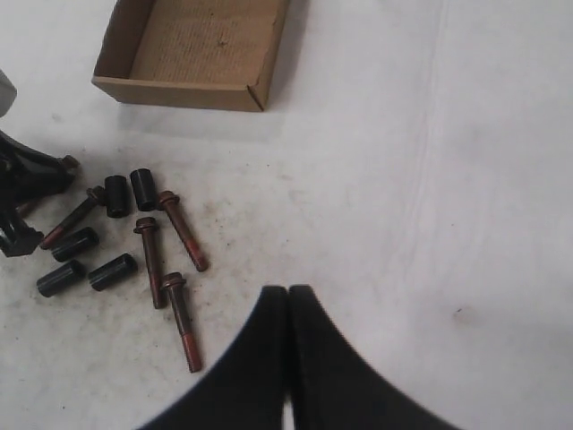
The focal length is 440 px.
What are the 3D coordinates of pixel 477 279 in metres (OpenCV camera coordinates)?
(0.129, 0.057, 0.299)

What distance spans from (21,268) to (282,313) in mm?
376

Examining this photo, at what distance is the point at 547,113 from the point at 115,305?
363 mm

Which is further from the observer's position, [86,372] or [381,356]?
[86,372]

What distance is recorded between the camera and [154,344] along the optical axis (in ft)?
1.112

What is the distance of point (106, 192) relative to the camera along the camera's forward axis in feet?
1.243

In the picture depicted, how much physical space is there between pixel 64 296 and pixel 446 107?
1.142 ft

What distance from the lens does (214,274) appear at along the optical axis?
0.346m

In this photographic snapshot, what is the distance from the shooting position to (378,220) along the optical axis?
12.91 inches

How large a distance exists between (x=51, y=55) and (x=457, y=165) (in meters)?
0.418

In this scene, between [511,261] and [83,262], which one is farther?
[83,262]

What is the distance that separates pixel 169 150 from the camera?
1.288 ft

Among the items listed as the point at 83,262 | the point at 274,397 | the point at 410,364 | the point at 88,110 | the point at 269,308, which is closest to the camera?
the point at 274,397

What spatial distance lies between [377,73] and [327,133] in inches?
2.63

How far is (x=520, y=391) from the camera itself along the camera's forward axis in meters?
0.273

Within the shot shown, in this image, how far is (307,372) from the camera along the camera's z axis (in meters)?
0.077

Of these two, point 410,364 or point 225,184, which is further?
point 225,184

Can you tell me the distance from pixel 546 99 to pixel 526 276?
0.433 ft

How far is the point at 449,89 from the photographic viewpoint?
0.347m

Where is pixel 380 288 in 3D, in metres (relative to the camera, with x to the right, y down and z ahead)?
(0.067, 0.066, 0.312)

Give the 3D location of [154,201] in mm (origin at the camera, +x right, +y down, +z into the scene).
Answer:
(-110, 5, 367)

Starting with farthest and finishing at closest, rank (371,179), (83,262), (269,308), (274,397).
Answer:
(83,262), (371,179), (269,308), (274,397)

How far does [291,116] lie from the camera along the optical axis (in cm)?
37.4
